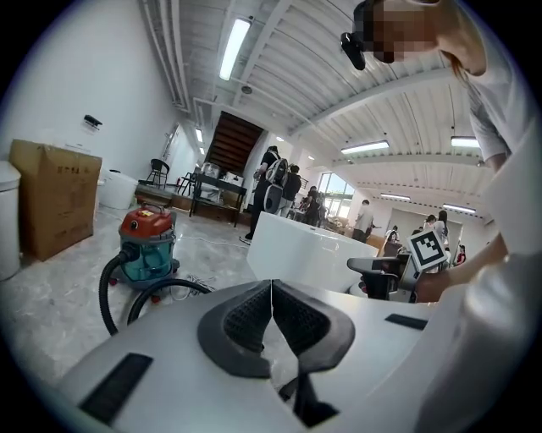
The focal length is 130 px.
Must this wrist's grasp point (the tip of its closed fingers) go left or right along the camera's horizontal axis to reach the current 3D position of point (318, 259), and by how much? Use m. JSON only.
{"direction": "right", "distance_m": 0.293}

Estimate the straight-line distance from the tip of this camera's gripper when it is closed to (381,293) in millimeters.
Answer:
267

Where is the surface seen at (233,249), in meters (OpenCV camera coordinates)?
(-0.458, 0.403, 1.532)

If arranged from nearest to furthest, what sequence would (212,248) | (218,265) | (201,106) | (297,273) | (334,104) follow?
1. (297,273)
2. (218,265)
3. (212,248)
4. (334,104)
5. (201,106)

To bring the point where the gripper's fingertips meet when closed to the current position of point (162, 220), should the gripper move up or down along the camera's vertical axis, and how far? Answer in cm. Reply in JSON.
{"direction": "up", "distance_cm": 3.9}

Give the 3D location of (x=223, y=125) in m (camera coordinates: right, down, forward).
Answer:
(-1.401, -2.739, 3.213)

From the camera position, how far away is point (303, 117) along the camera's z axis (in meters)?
2.262

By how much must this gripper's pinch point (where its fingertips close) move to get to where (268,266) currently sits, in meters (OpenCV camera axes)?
(-0.020, 0.334, 0.858)

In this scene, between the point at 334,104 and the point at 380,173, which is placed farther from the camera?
the point at 380,173

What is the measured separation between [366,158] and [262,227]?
382.1 cm

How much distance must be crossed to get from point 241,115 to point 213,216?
2.668m

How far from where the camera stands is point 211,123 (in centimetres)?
333.7

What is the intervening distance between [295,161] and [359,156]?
6.449 feet

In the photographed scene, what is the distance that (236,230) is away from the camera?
97.91 inches

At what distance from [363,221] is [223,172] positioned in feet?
13.864

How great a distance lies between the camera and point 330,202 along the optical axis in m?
4.694

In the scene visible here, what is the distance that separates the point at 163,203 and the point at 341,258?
307.3 centimetres

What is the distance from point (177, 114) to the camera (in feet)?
8.893

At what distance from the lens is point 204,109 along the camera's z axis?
2686mm

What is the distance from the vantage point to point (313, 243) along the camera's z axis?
2.362ft

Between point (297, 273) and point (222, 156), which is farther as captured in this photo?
point (222, 156)

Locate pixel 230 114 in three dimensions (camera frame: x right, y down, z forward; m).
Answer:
(-1.079, -2.817, 2.870)

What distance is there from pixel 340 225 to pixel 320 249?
435.9 cm

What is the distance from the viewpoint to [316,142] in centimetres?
343.6

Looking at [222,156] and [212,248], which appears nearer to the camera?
[212,248]

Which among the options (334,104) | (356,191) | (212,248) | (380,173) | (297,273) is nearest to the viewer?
(297,273)

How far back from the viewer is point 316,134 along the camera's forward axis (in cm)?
305.1
